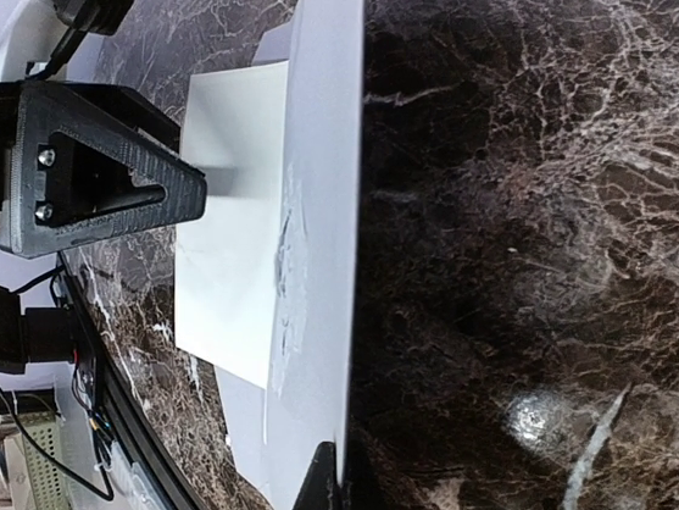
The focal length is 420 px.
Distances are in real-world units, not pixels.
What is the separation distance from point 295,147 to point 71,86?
0.331ft

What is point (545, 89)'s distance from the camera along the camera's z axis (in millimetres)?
96

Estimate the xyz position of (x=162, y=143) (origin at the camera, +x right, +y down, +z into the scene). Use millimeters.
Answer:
(-86, -54, 186)

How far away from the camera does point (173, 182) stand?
141mm

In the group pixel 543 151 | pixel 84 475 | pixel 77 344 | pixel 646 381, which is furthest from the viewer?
pixel 84 475

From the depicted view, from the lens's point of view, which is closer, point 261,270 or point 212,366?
point 261,270

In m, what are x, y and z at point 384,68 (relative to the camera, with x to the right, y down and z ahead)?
(0.015, -0.064, 0.133)

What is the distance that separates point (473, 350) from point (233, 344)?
105mm

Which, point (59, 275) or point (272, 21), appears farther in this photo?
point (59, 275)

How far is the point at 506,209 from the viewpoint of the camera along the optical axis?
0.343 feet

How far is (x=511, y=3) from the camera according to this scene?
10.0 centimetres

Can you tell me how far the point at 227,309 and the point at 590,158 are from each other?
14.5cm

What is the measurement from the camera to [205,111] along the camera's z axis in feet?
0.576

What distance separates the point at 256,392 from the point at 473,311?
0.106 m

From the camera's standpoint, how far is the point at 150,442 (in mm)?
268

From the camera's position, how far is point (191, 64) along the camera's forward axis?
236mm

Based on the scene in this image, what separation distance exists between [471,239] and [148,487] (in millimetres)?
310

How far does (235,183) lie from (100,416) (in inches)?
13.41

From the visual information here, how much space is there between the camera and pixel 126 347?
298mm

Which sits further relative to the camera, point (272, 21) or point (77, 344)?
point (77, 344)

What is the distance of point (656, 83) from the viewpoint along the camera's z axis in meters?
0.075

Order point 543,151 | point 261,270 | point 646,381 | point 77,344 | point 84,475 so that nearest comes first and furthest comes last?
point 646,381 < point 543,151 < point 261,270 < point 77,344 < point 84,475

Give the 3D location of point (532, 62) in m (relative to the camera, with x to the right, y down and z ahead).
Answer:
(0.053, -0.052, 0.098)
